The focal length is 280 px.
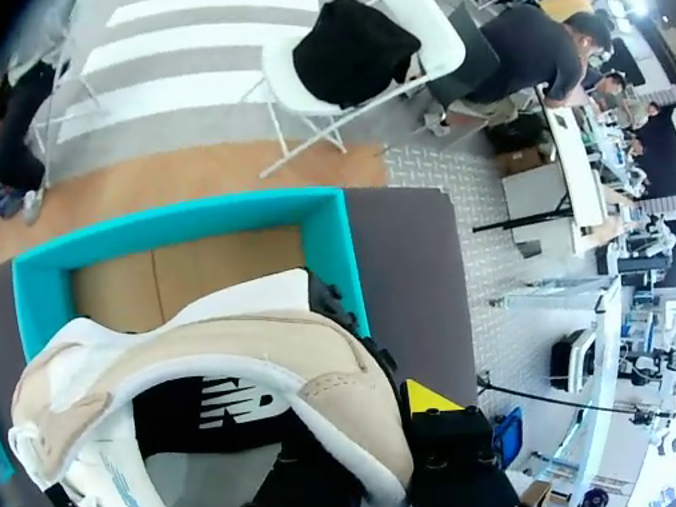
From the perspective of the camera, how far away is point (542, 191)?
1.579 m

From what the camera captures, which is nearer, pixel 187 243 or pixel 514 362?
pixel 187 243

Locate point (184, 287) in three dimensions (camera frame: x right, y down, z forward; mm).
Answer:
(-200, 38, 322)

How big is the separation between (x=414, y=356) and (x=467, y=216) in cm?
144.8

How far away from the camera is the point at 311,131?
1245 millimetres

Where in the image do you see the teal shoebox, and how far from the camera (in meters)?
(184, 218), 0.235 meters

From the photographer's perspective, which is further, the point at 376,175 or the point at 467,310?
the point at 376,175

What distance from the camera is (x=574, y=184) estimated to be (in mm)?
998

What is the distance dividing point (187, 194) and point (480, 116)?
4.442ft

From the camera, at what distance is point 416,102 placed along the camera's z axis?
1588mm

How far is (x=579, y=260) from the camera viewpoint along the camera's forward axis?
249.6 centimetres

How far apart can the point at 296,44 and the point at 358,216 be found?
81.5 cm

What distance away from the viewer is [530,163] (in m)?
1.681

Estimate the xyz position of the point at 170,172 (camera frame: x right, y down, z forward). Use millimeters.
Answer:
(-698, -336, 969)

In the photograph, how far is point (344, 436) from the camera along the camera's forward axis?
6.0 cm

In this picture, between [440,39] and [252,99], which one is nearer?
[440,39]

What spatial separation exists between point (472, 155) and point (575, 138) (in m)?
0.771

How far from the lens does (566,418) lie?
6.989 feet
